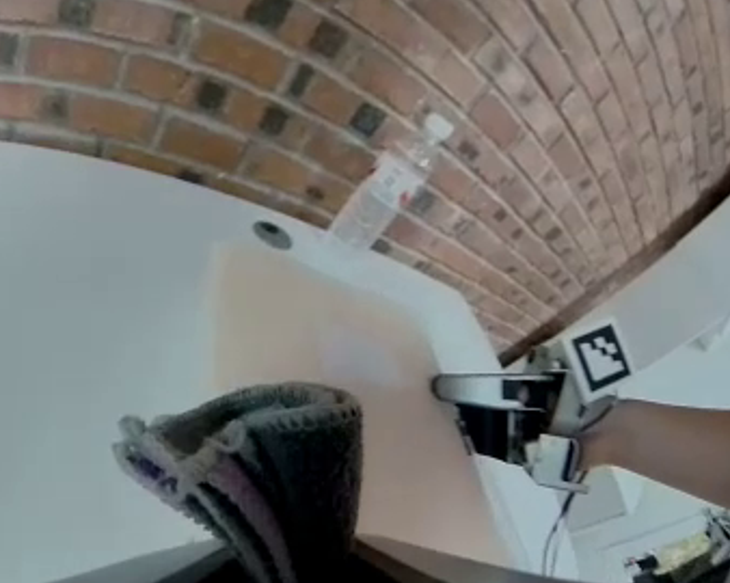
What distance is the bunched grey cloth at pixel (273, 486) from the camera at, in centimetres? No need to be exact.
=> 6 cm
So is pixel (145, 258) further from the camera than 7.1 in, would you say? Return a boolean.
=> true
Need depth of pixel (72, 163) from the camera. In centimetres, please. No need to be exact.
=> 30 cm
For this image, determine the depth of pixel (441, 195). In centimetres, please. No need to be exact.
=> 59 cm
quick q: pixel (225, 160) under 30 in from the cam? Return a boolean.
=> true
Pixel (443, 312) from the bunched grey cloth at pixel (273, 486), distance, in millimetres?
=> 585 mm
